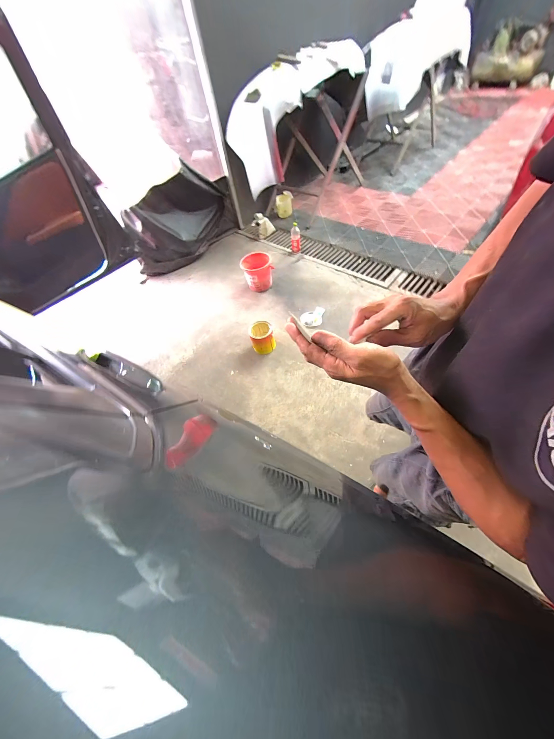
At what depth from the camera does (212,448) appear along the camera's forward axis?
1.649 ft

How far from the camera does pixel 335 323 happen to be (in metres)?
1.820

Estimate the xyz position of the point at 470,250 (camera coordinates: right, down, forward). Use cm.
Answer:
(160.2, -98.6, 210.6)

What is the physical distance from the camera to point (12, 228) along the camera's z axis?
149.2 cm

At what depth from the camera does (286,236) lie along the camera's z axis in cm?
250.4

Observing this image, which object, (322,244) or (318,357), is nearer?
(318,357)

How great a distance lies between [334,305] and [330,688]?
186.1cm

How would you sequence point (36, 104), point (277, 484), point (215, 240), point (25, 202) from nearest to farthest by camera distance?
point (277, 484) < point (36, 104) < point (25, 202) < point (215, 240)

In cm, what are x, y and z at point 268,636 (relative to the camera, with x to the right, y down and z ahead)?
(-0.7, 23.8, 22.6)

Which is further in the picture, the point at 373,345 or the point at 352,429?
the point at 352,429

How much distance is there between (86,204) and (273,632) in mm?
2040

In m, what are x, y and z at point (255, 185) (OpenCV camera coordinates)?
(-0.188, -1.634, 2.256)

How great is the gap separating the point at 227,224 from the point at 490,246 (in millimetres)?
2621

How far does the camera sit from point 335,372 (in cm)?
32.0

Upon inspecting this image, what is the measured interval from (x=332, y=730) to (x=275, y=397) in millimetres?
1342

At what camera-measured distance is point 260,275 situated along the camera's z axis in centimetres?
192.6

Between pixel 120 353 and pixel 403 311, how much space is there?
8.460ft

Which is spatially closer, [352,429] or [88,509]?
[88,509]

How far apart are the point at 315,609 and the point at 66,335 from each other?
249.0cm

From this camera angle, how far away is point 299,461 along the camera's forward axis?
55.5cm

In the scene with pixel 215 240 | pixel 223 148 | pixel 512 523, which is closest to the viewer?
pixel 512 523

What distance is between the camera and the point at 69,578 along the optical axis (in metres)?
0.228

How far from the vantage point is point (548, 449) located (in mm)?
206
